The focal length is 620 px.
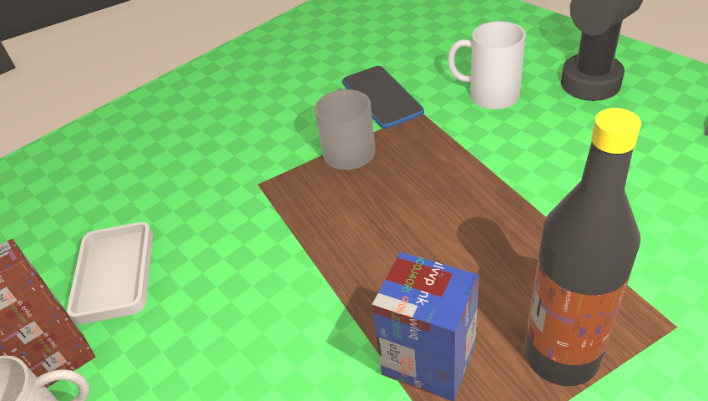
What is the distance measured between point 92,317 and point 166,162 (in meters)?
0.285

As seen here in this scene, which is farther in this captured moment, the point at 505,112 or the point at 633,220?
the point at 505,112

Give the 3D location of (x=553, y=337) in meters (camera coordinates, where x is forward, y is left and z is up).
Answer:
(0.571, -0.184, -0.127)

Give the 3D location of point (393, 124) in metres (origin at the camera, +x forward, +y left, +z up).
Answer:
(0.935, -0.060, 0.115)

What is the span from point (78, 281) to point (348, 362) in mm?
361

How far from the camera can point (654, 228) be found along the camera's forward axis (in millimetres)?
748

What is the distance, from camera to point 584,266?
489 millimetres

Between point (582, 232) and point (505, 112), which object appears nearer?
point (582, 232)

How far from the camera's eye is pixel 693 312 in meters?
0.661

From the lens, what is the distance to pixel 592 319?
1.755 ft

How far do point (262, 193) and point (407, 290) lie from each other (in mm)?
360

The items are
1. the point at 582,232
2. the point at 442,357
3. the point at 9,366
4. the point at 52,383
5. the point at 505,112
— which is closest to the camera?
the point at 582,232

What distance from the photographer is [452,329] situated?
0.530m

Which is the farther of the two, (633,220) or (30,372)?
(30,372)

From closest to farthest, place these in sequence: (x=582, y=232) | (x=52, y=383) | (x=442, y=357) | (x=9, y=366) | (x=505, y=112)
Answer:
1. (x=582, y=232)
2. (x=442, y=357)
3. (x=9, y=366)
4. (x=52, y=383)
5. (x=505, y=112)

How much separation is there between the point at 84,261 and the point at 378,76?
1.744ft

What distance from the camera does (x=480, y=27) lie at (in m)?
0.919

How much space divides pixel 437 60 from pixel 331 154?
30.9cm

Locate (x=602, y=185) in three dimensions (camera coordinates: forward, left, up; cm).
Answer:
(45.7, -18.3, 1.1)

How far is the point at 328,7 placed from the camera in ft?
4.041

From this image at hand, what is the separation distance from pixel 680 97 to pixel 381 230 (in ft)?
1.657

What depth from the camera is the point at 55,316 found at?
0.635 m

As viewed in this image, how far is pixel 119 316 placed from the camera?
2.415 ft
